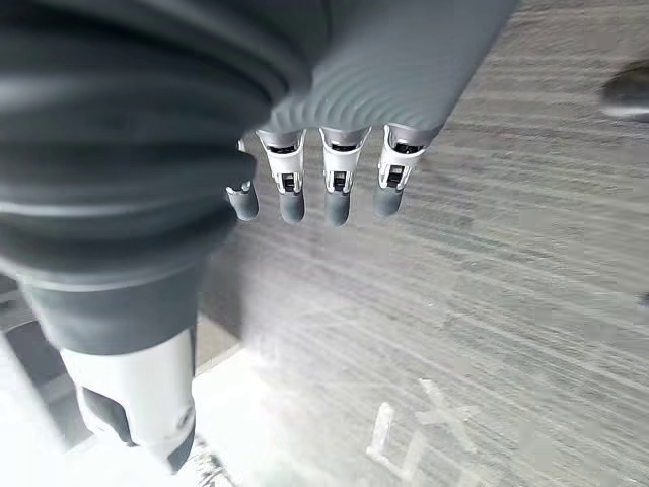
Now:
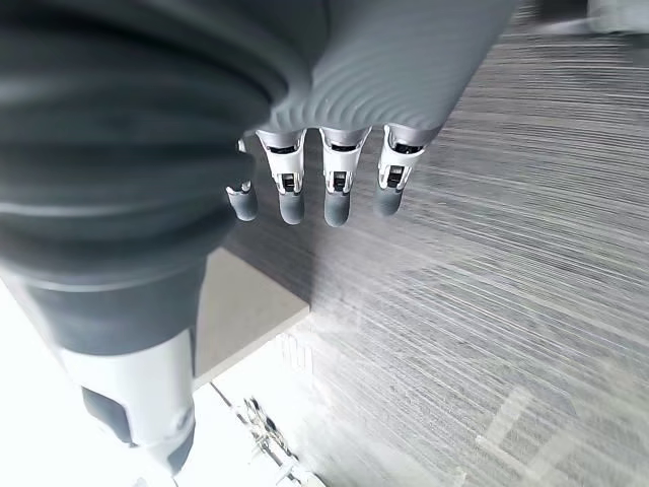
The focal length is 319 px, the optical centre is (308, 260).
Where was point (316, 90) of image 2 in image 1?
on the gripper
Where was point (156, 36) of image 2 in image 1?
on the gripper
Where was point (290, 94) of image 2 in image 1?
on the gripper
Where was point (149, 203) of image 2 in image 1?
on the gripper
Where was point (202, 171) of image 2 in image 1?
on the gripper
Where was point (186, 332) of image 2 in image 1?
on the gripper
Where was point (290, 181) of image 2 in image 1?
on the gripper
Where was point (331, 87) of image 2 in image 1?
on the gripper
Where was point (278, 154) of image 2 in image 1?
on the gripper
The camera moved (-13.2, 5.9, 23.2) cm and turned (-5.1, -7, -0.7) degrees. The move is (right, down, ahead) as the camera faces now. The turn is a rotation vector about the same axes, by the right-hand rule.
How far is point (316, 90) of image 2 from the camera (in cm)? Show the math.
In image 1: it moves with the camera, so can't triangulate
Estimated depth ≈ 7.8 cm
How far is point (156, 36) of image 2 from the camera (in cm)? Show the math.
In image 1: it moves with the camera, so can't triangulate
Estimated depth ≈ 4.0 cm
